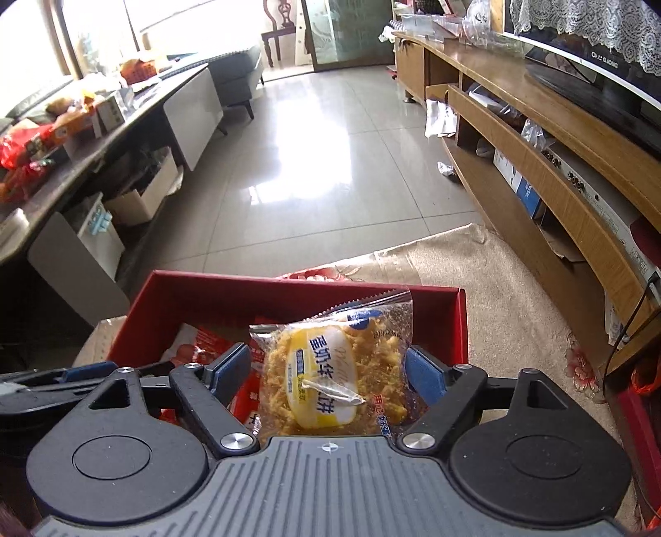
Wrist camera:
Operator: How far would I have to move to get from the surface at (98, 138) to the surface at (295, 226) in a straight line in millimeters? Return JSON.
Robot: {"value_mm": 584}
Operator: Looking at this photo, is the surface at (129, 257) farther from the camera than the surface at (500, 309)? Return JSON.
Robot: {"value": true}
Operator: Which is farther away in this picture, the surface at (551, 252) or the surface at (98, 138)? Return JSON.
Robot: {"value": "surface at (98, 138)"}
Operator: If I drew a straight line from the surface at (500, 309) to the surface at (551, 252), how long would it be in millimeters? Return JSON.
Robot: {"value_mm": 344}
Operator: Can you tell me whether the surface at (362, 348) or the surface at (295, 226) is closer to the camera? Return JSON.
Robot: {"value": "surface at (362, 348)"}
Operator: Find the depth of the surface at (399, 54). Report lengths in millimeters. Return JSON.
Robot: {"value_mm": 1109}
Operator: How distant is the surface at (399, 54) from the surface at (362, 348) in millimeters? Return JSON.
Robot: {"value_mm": 1469}
